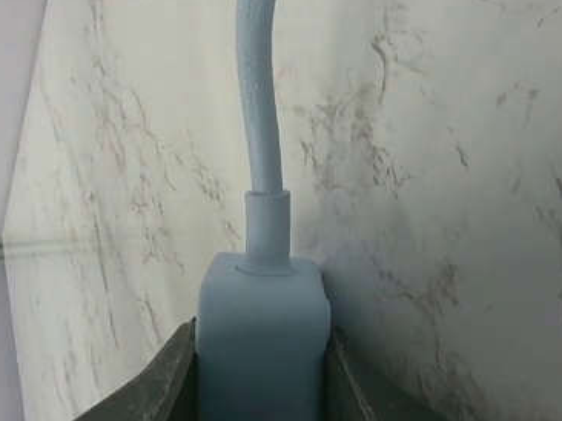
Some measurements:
- Along the viewing direction, how far away is point x=185, y=387 in cm? Number only.
= 9.9
- How far into the scene is point x=86, y=163, counting from the camera in cm? Number only.
= 38.2
- how about point x=310, y=25, is it farther than 40 centimeters from the camera
= no
- From the camera's point of view, is point x=243, y=82 more than 30 centimeters away?
= no
